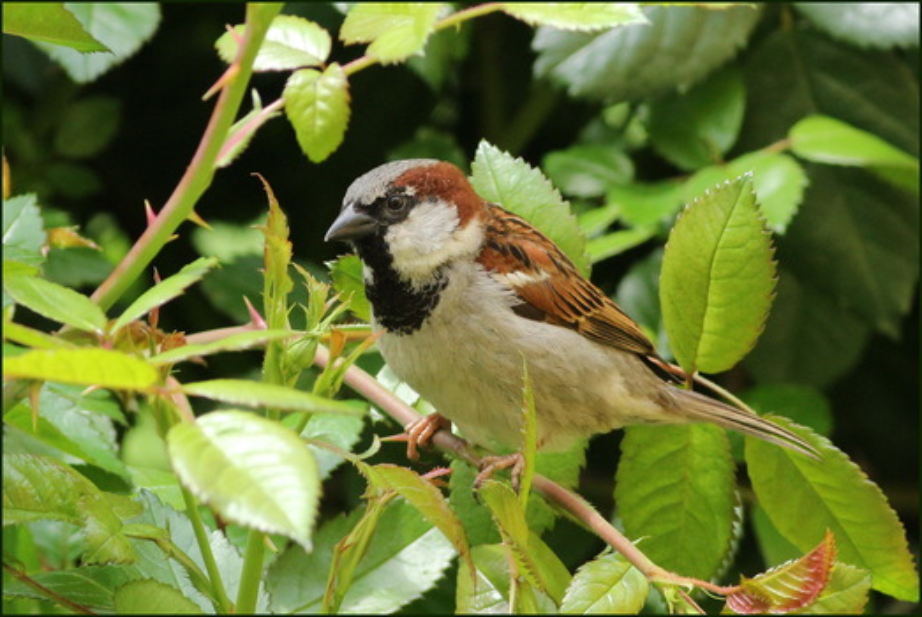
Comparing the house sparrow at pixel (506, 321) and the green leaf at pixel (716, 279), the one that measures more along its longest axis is the house sparrow.
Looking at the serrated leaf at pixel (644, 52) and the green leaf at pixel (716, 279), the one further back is the serrated leaf.
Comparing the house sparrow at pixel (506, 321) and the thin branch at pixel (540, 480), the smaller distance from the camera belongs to the thin branch.
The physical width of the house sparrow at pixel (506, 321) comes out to 2.8 inches.
